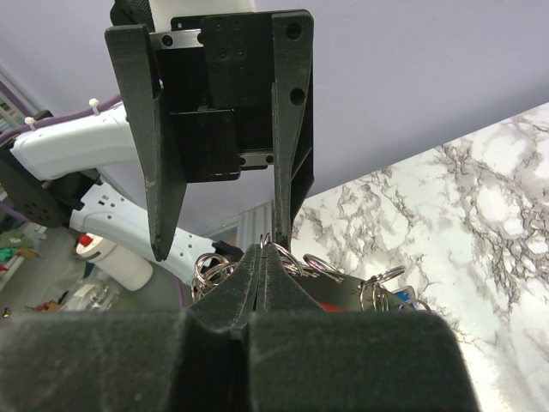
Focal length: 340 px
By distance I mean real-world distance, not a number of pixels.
The straight-line distance between the spot at x=320, y=43 and the spot at x=515, y=359 is 54.2 cm.
The straight-line distance between the spot at x=127, y=233 and the spot at x=503, y=395 is 48.9 cm.
The straight-line distance between the spot at x=185, y=51 and the spot at x=402, y=227 is 48.4 cm.
The spot at x=515, y=359 lies at roughly 37.3 cm from the camera.
